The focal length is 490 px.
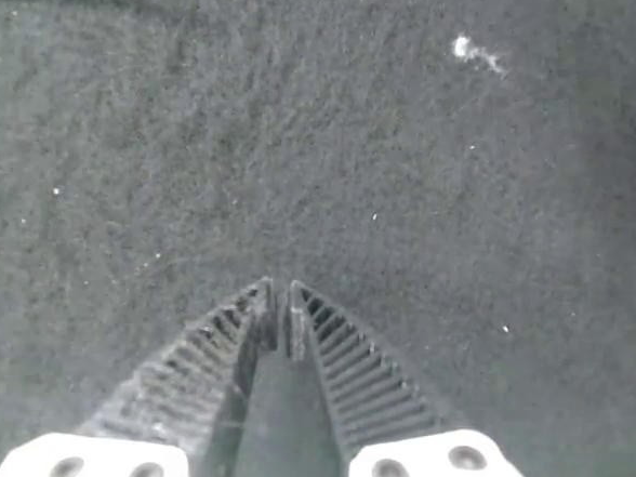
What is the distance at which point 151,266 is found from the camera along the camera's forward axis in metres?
0.135

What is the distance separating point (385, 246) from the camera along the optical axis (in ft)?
0.448

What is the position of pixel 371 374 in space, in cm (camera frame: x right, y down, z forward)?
(1.0, 2.6, 9.4)

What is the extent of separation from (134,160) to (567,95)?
12.3 centimetres

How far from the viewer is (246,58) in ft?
0.455

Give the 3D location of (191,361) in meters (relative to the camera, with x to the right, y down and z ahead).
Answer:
(-0.024, 0.023, 0.093)

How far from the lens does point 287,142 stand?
0.138 meters

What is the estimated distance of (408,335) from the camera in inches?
5.35

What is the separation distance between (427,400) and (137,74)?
11.5cm

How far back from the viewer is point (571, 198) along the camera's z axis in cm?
13.8

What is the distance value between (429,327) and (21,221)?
11.7cm

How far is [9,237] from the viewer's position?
13.5 cm

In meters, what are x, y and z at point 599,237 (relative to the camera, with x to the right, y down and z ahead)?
(0.078, 0.000, 0.137)

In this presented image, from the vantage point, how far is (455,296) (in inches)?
5.37

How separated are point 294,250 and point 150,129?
5.3 cm

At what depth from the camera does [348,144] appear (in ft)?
0.452

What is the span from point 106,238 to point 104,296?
0.053 feet

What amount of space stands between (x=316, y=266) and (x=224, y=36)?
71 mm
